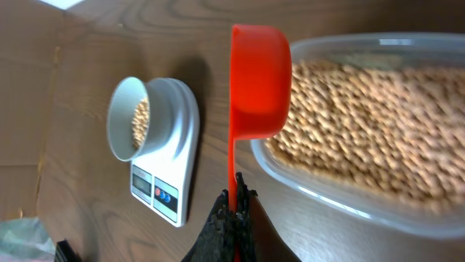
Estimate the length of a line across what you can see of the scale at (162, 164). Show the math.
Actual span ≈ 13.5 cm
Opposite edges: (109, 143), (194, 155)
Span in the image = sqrt((194 - 109)^2 + (155 - 143)^2) = 86 px
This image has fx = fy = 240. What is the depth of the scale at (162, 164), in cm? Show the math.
Distance from the camera = focal length * actual span / span in the image = 240 * 13.5 / 86 = 37.7 cm
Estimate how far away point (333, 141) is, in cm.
18.9
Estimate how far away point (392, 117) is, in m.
0.170
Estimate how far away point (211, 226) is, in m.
0.074
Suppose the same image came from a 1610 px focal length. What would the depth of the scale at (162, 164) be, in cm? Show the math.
Distance from the camera = focal length * actual span / span in the image = 1610 * 13.5 / 86 = 252.7 cm
